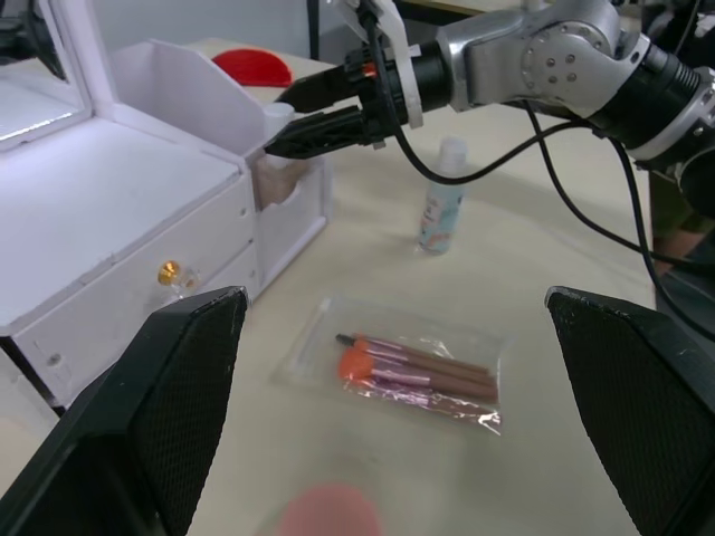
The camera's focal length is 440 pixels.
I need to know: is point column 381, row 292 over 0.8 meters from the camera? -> No
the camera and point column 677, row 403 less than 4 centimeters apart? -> No
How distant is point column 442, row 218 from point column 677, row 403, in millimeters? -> 348
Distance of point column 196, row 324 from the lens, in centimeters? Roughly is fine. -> 7
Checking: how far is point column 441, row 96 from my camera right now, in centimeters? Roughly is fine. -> 31
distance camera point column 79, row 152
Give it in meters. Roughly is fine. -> 0.30
